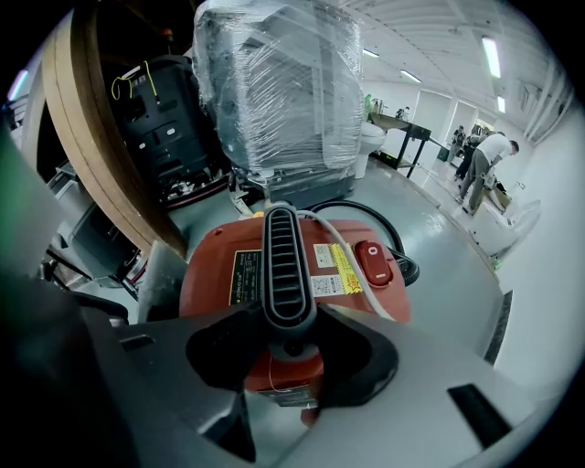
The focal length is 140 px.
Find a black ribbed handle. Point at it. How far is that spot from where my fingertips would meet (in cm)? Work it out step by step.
Where the fingertips would meet: pixel (284, 299), depth ≈ 10.7 cm
Black ribbed handle: pixel (288, 265), depth ≈ 9.6 cm
Ahead = object depth - fingertip depth = 9.6 - 10.7 = -1.1 cm
Right of the fingertips ≈ 0.3 cm
Down from the fingertips ≈ -3.1 cm
Total distance = sqrt(ahead^2 + right^2 + down^2) = sqrt((-1.1)^2 + 0.3^2 + (-3.1)^2) = 3.3 cm
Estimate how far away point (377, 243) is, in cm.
14.6
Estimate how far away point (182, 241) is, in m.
0.613
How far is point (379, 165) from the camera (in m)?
1.331
